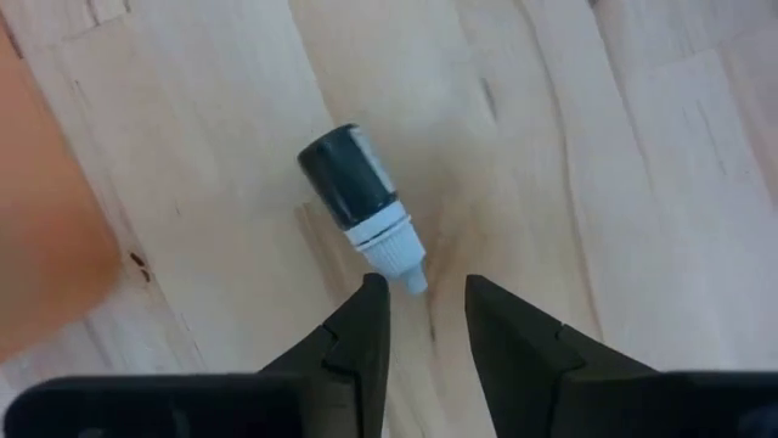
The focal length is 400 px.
Question: how much do we translate the arm in the plane perpendicular to the gripper's axis to target the white cap at pixel <392, 243>
Answer: 0.010 m left, 0.015 m up

